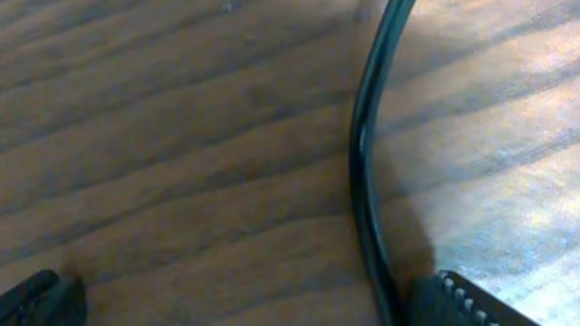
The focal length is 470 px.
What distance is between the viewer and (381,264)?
100 millimetres

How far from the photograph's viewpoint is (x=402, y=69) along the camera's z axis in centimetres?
9.8

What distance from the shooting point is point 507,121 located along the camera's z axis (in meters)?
0.101

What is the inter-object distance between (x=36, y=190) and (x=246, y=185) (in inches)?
1.73

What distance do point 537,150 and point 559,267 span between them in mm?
25

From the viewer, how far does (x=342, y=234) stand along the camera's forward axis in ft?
0.328

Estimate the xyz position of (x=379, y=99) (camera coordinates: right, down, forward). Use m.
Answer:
(0.018, -0.013, 0.098)

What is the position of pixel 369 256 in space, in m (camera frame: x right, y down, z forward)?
(0.016, 0.019, 0.100)

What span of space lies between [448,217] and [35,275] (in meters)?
0.085

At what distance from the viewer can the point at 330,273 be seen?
101 mm

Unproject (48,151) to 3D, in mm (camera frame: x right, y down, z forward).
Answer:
(-50, -2, 93)

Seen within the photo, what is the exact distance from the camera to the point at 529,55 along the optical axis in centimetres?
10.0

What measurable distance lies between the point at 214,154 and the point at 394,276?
0.046 meters

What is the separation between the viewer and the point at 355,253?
3.96 inches

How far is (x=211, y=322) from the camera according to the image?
9.9 centimetres

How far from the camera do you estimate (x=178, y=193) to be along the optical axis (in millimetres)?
96

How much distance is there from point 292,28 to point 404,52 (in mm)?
24

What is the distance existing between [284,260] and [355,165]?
0.081ft
